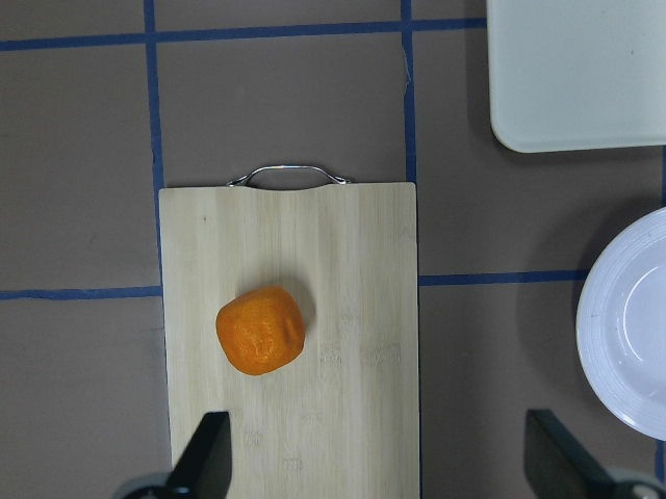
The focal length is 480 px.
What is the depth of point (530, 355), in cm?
46.2
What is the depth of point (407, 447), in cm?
46.1
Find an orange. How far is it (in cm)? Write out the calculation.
Position in the image: (260, 330)
Edge pixels: (222, 348), (301, 313)
Size in pixels = √((301 − 222)² + (348 − 313)²) = 86 px
True size ≈ 7.2 cm
Distance from the camera = focal length × true size / size in pixels = 480 × 7.2 / 86 = 40.2 cm
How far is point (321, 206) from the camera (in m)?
0.444
